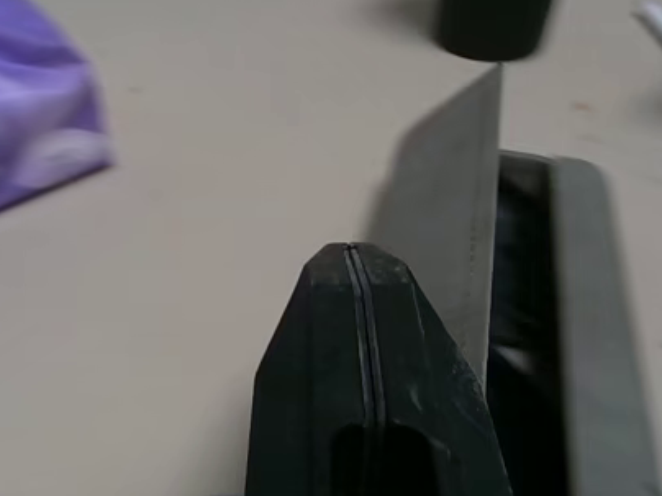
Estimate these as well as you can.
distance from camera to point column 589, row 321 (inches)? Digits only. 6.6
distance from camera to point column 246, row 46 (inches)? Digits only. 13.8
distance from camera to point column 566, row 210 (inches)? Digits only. 7.9
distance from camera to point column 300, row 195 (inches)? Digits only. 9.7
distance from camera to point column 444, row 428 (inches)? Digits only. 3.1
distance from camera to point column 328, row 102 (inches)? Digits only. 12.0
